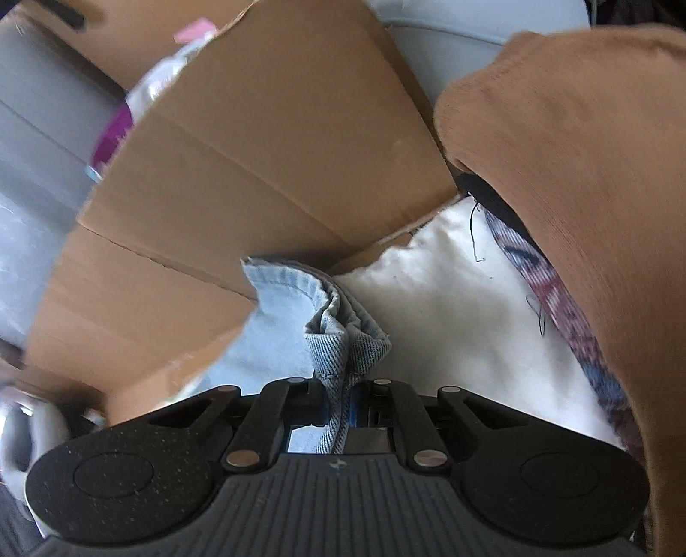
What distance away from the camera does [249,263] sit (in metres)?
0.22

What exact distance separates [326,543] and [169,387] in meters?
0.39

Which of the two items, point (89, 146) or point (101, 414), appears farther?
point (101, 414)

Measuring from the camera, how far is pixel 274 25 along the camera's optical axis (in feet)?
0.33

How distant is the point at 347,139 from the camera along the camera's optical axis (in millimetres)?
158

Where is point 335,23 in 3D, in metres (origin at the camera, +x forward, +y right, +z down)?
(0.103, -0.002, -0.118)

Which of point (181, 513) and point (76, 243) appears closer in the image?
point (181, 513)

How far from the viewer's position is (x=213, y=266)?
0.739ft

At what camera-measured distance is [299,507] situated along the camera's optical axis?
0.04m

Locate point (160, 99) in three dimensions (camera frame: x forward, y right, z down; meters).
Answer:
(0.115, -0.087, -0.093)

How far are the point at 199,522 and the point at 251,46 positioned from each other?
0.530 ft

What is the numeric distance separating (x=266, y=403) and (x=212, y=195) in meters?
0.14

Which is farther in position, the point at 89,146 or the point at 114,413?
the point at 114,413

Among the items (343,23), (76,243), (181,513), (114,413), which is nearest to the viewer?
(181,513)

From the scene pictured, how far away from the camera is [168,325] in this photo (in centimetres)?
28.7

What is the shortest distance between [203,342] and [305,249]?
0.18 m

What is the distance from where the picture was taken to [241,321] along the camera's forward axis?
0.29 meters

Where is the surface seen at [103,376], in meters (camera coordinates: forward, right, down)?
(0.395, -0.381, 0.136)

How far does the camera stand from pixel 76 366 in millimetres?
360

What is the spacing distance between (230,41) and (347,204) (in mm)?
121

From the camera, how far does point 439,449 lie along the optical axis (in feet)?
0.20

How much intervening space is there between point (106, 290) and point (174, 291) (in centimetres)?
7.0

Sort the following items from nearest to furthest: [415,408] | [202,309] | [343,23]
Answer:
1. [415,408]
2. [343,23]
3. [202,309]
